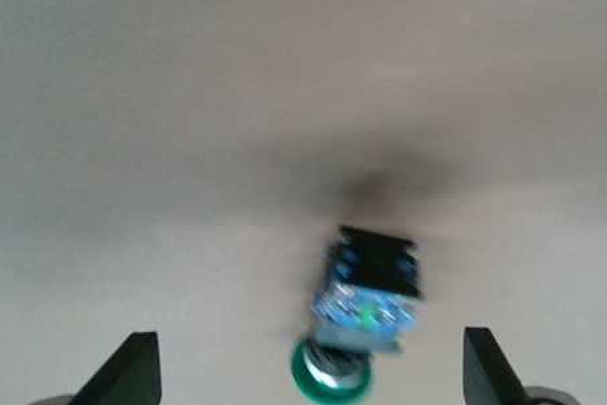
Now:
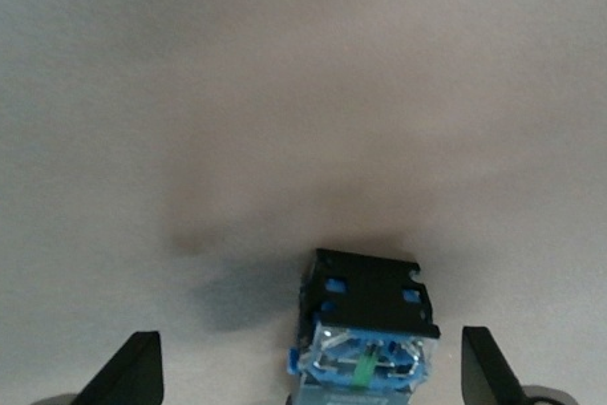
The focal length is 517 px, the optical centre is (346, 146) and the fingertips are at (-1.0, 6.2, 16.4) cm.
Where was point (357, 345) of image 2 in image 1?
[363, 299]
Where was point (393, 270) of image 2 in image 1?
[393, 245]
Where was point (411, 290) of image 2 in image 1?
[406, 261]
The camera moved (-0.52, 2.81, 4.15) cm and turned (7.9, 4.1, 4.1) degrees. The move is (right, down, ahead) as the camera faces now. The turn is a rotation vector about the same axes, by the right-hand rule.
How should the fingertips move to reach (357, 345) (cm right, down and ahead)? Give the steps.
In image 1: (363, 299)
Lens distortion: small
Corrected for the turn = (363, 299) rotated by (-7.9, -4.1, -4.1) degrees = (340, 380)
Disparity in y = 380 - 345 = 35 px
Pixels from centre = 380 - 146 = 234 px
Depth = (focal length * move down - pixels from centre * move ahead) / disparity = (517 * 2.81 - 234 * 4.15) / 35 = (1452.77 - 971.1) / 35 = 481.67 / 35 = 13.8 cm
Right of the camera = (x - centre x) * depth / focal length = (357 - 346) * 13.8 / 517 = 0.3 cm
Down from the camera = (y - centre y) * depth / focal length = (345 - 146) * 13.8 / 517 = 5.3 cm
From the fingertips = (right, down, depth) - fingertips = (0.3, 5.3, 13.8) - (-1.0, 6.2, 16.4) = (1.3, -0.9, -2.6) cm
Would closing now pinch that exact spot? maybe
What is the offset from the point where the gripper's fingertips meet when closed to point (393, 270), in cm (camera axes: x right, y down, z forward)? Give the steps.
In image 1: (393, 245)
Lens distortion: small
Corrected for the turn = (393, 245) rotated by (-7.9, -4.1, -4.1) degrees = (367, 318)
Disparity in y = 318 - 270 = 48 px
Pixels from centre = 318 - 146 = 172 px
Depth = (focal length * move down - pixels from centre * move ahead) / disparity = (517 * 2.81 - 172 * 4.15) / 48 = (1452.77 - 713.8) / 48 = 738.97 / 48 = 15.4 cm
Right of the camera = (x - centre x) * depth / focal length = (393 - 346) * 15.4 / 517 = 1.4 cm
Down from the camera = (y - centre y) * depth / focal length = (270 - 146) * 15.4 / 517 = 3.7 cm
From the fingertips = (right, down, depth) - fingertips = (1.4, 3.7, 15.4) - (-1.0, 6.2, 16.4) = (2.4, -2.5, -1.0) cm
Would closing now pinch that exact spot? no
